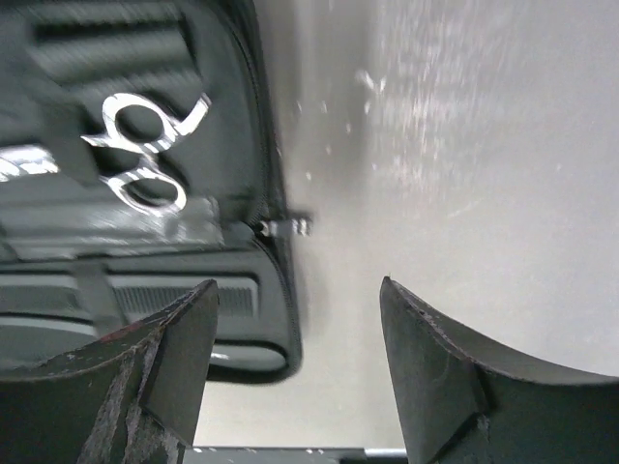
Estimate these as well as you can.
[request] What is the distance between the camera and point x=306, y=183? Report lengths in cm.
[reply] 18.1 cm
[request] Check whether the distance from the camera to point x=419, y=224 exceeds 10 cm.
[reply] Yep
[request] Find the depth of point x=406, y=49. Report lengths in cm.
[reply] 14.5 cm
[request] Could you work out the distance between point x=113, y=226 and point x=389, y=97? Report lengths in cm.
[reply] 14.3 cm
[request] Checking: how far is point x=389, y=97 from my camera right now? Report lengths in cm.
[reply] 15.6 cm
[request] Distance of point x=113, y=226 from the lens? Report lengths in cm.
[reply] 18.5 cm
